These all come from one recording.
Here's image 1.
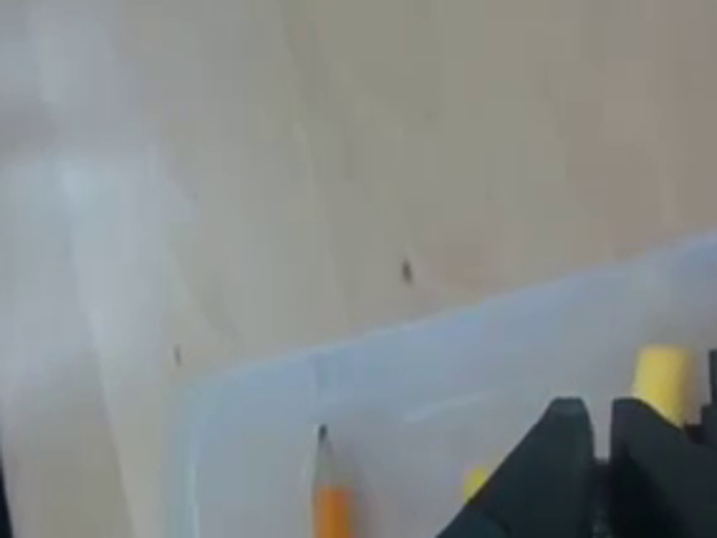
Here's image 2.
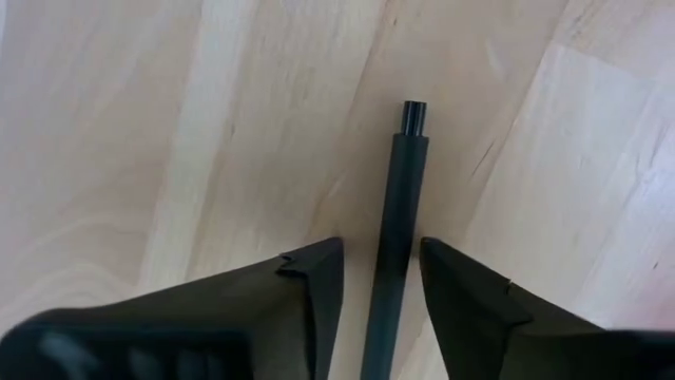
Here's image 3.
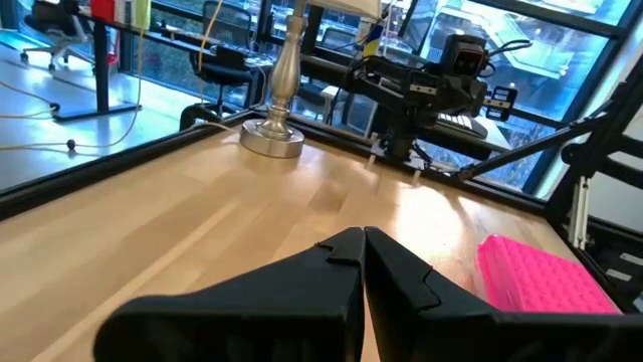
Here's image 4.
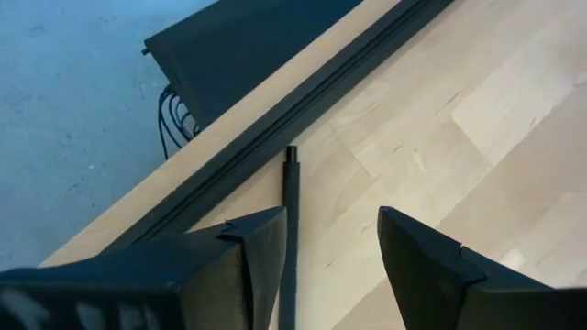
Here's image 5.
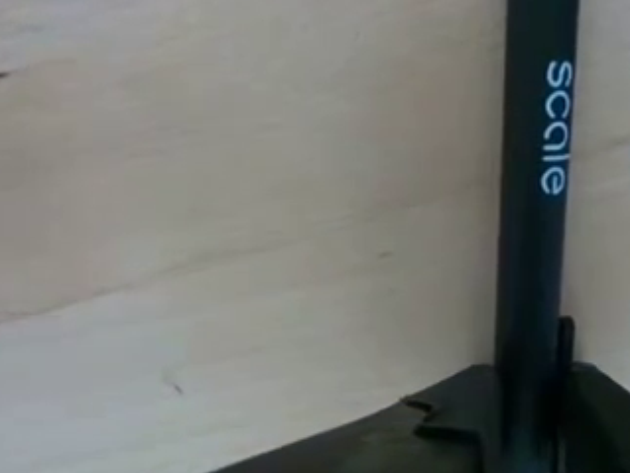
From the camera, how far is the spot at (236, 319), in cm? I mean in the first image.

21 cm

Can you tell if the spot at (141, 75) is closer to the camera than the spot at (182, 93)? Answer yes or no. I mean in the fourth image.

No

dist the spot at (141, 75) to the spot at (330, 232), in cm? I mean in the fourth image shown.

102 cm

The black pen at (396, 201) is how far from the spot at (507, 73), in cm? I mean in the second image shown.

4 cm

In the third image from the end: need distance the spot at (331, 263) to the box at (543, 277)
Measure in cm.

42 cm

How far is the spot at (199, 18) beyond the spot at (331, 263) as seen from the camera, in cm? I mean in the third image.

316 cm

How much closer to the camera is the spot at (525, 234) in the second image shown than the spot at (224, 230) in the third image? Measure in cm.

29 cm

